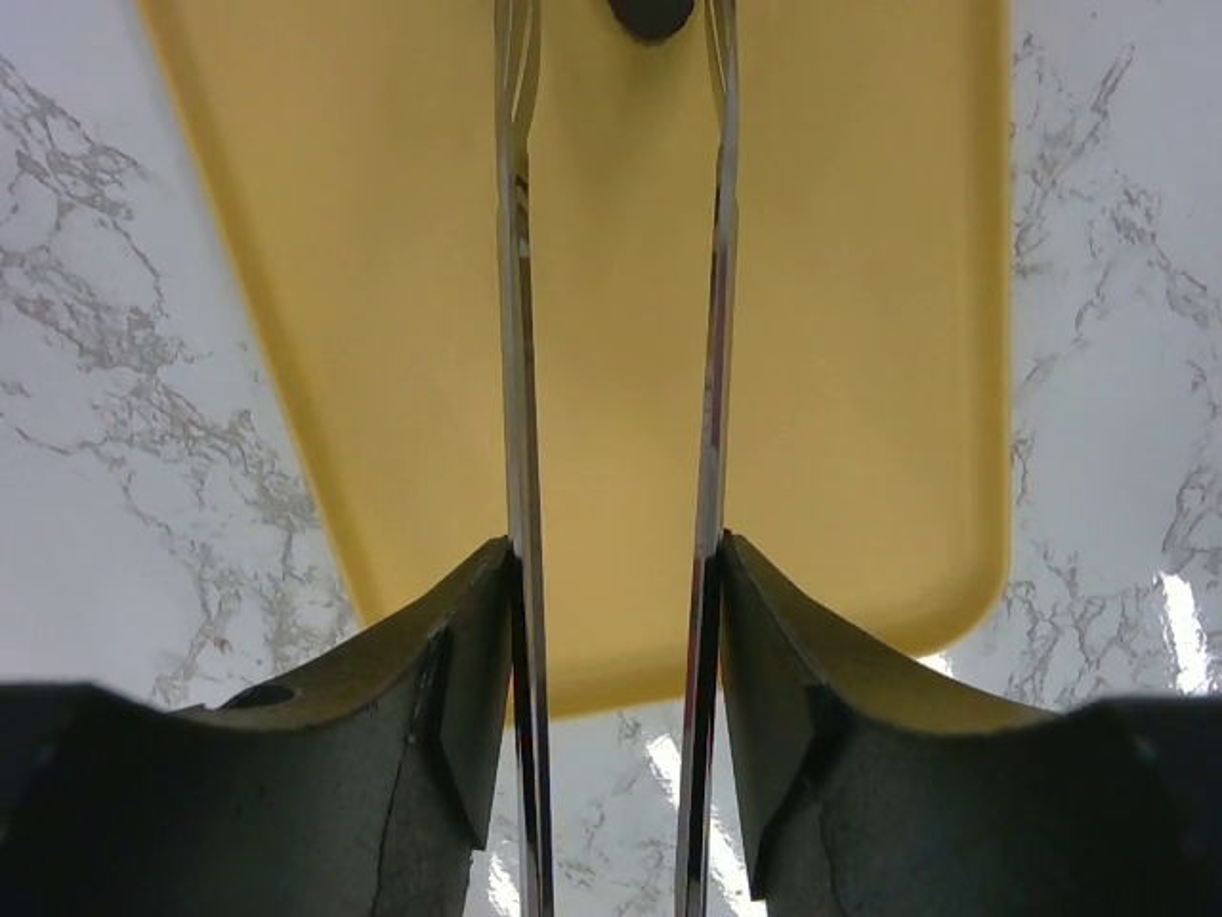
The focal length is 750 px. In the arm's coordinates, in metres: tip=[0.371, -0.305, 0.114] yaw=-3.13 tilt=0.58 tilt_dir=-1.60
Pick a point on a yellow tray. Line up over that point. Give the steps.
Yellow tray: pixel (337, 119)
Spot straight below the gripper: (609, 429)
Gap right in the picture ≈ -0.075 m
Gap up in the picture ≈ 0.092 m
Picture right, in the arm's axes = (cos(yaw), sin(yaw)) = (cos(-3.13), sin(-3.13)) = (-1.000, -0.012)
Picture up, in the arm's axes = (-sin(yaw), cos(yaw)) = (0.012, -1.000)
Move = gap right · picture right + gap up · picture up = -0.075 · (-1.000, -0.012) + 0.092 · (0.012, -1.000) = (0.076, -0.091) m
Goal = tip + move = (0.371, -0.305) + (0.076, -0.091) = (0.447, -0.396) m
Distance to move = √(0.076² + (-0.091)²) = 0.119 m
Lined up already (within 0.02 m)? 0.119 ≥ 0.02, so no
